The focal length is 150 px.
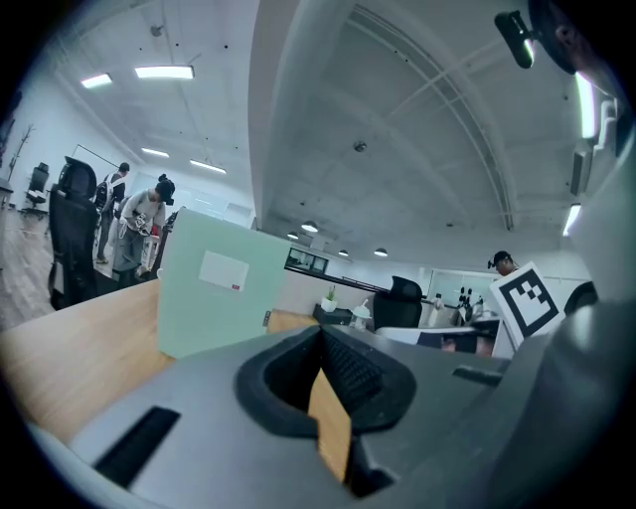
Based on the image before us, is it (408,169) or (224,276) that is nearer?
(224,276)

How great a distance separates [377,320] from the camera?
3.032ft

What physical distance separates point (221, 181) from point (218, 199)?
2.165 feet

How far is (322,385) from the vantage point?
30.6 cm

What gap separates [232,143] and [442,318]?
5265 mm

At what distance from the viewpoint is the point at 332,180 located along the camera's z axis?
376.1cm

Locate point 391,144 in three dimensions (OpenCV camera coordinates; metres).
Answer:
(1.326, -2.029, 2.240)

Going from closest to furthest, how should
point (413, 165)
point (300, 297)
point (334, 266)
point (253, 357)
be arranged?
point (253, 357)
point (300, 297)
point (413, 165)
point (334, 266)

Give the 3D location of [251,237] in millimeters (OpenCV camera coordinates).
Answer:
(-126, -32, 265)

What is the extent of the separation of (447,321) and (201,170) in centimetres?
735.4

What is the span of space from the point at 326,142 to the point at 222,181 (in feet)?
13.088

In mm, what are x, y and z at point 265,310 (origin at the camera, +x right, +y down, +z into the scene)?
(-106, 112, 277)

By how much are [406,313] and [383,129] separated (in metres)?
2.811

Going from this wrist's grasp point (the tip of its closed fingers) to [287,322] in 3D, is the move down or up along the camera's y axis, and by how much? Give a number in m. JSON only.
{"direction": "down", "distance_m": 0.274}

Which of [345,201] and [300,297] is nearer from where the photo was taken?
[300,297]

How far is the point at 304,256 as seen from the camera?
6.989m

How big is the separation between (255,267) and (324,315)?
23.51 inches

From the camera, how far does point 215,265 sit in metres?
0.244

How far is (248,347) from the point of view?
7.2cm

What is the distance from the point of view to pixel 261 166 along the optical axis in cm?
191.4

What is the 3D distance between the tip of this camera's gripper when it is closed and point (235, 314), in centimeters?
23.5

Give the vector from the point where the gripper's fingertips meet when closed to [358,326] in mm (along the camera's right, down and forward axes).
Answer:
(203, 341, 641)

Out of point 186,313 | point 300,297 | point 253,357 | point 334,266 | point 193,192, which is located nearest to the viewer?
point 253,357

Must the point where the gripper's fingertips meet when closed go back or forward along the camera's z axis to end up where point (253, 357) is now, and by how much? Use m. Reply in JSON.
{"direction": "back", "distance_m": 0.048}

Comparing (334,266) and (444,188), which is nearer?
(444,188)

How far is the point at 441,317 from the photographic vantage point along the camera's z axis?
1421mm

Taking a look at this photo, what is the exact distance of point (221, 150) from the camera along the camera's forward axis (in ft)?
10.196
